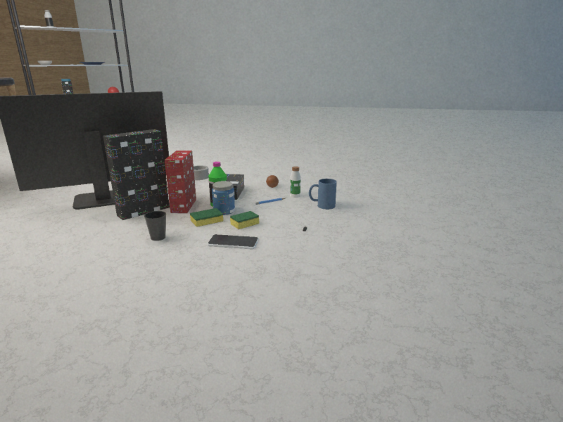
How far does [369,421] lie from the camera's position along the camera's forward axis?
1.994 feet

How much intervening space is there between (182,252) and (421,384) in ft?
2.423

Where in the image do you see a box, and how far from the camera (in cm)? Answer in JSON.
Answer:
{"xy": [136, 172], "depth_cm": 134.0}

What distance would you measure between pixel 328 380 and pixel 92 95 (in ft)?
4.254

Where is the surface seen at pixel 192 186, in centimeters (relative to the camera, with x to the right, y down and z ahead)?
(-35.0, -9.8, 148.8)

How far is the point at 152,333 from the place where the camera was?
799 mm

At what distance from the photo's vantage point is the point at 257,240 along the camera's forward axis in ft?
3.928

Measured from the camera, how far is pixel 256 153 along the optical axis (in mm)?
2310

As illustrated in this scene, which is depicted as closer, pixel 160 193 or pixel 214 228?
pixel 214 228

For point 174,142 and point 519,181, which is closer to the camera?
point 519,181

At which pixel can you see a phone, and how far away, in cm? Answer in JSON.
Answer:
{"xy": [233, 241], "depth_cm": 118.4}

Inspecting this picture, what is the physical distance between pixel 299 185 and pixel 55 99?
0.960 meters

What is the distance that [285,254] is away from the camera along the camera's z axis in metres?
1.122

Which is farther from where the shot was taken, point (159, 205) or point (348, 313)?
point (159, 205)

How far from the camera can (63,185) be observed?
1.470 meters

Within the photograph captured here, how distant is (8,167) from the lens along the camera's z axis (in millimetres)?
1992

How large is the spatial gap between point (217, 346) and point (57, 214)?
3.213ft

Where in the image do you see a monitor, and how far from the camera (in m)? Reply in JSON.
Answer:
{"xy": [74, 137], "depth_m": 1.428}

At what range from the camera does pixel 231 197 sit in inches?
54.67

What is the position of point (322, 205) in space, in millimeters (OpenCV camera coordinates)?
(159, -20, 1461)
